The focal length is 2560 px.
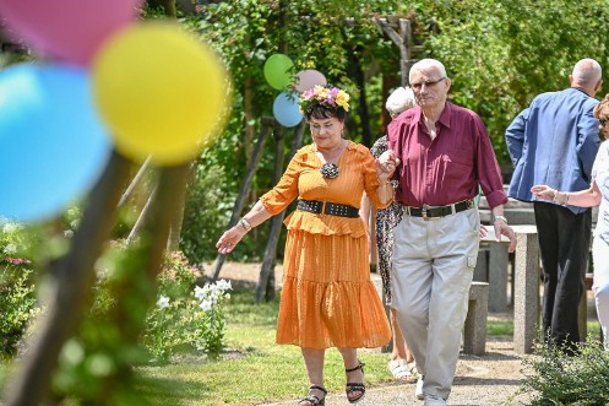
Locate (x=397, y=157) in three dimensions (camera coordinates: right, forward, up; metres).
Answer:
(0.52, 14.35, 0.25)

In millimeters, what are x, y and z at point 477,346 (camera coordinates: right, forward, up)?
(1313, 19458, -1090)

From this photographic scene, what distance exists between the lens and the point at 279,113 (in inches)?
972

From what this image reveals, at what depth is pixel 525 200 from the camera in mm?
17943

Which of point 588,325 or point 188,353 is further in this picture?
point 588,325

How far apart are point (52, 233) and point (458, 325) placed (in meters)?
9.32

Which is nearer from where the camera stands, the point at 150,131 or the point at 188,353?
the point at 150,131

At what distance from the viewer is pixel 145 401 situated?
4856 mm

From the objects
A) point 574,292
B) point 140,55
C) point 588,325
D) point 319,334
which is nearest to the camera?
point 140,55

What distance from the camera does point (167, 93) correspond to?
4.29 metres

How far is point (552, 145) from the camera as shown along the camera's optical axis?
17.5m

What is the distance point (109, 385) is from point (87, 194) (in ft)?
1.29

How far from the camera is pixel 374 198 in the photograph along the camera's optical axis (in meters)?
14.3

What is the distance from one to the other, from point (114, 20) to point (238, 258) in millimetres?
30263

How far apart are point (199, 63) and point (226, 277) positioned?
1034 inches

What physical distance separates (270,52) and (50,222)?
2169 cm

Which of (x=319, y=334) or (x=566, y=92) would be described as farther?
(x=566, y=92)

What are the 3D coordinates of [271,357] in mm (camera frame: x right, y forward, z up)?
(-239, 18496, -1115)

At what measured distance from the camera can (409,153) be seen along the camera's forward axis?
46.7 ft

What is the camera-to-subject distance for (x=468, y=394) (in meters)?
15.6

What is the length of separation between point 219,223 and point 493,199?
17.9m

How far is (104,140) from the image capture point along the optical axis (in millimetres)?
4476

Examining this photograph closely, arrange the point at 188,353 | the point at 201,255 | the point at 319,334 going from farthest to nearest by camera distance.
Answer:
the point at 201,255 > the point at 319,334 > the point at 188,353
